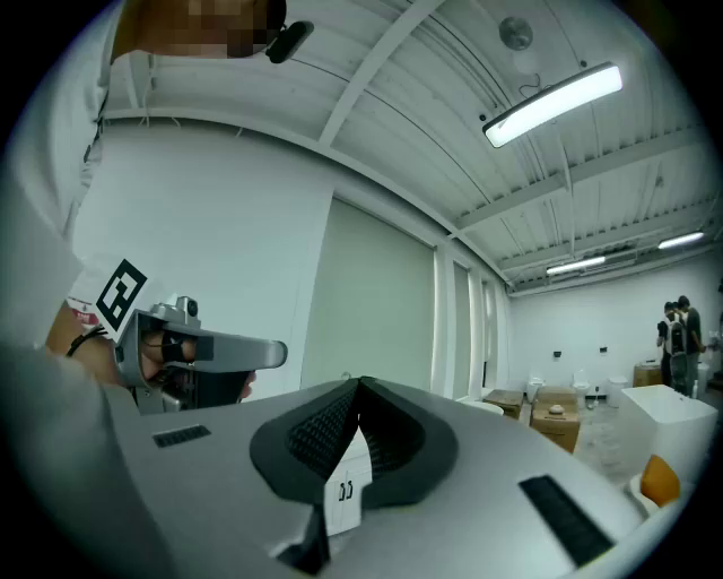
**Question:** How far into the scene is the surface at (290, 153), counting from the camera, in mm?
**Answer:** About 1172 millimeters.

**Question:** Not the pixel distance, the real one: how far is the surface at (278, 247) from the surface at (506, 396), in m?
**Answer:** About 3.218 meters.

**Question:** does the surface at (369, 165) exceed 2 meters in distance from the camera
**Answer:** No.

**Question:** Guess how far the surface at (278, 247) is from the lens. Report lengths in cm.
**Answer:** About 103.4 centimeters.

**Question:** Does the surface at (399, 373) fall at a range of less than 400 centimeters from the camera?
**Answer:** Yes.

